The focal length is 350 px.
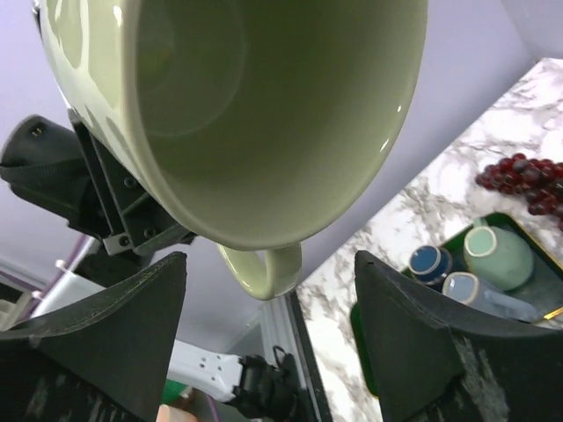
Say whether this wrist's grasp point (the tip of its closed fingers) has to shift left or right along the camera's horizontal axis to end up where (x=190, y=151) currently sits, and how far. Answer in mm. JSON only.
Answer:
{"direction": "left", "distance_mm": 28}

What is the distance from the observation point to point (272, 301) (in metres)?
0.883

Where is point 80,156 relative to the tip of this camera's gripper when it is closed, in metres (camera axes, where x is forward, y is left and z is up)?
(0.099, 0.141, 0.061)

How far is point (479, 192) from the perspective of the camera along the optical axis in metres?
0.598

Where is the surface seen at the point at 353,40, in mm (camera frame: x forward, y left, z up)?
(106, -21, 53)

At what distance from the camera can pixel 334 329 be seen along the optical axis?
0.675 metres

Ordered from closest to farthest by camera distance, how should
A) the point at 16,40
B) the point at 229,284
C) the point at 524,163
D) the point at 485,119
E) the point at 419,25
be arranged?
the point at 419,25 < the point at 524,163 < the point at 16,40 < the point at 485,119 < the point at 229,284

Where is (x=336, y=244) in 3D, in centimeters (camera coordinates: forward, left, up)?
(83.8, -12.7, -7.7)

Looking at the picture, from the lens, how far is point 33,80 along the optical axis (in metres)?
0.577

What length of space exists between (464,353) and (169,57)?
0.127 metres

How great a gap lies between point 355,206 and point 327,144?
27.66 inches

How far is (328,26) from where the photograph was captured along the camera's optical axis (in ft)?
0.366

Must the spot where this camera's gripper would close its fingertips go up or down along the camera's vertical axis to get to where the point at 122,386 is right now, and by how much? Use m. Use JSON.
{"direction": "down", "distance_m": 0.026}

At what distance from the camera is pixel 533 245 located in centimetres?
46.8

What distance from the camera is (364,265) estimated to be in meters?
0.130

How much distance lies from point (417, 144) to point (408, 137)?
2.9 centimetres

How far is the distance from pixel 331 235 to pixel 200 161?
71.8cm

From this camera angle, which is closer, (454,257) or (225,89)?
(225,89)

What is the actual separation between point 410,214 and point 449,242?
138mm

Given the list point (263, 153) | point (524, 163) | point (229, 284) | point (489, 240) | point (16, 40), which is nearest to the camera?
point (263, 153)

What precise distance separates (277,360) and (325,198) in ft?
2.289

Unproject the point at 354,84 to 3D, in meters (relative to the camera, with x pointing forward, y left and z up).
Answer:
(0.109, -0.022, 0.041)

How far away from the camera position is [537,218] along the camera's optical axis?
1.637 feet

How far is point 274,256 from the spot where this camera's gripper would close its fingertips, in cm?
4.4

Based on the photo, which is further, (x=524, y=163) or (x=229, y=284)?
(x=229, y=284)

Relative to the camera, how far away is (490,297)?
41.0 cm
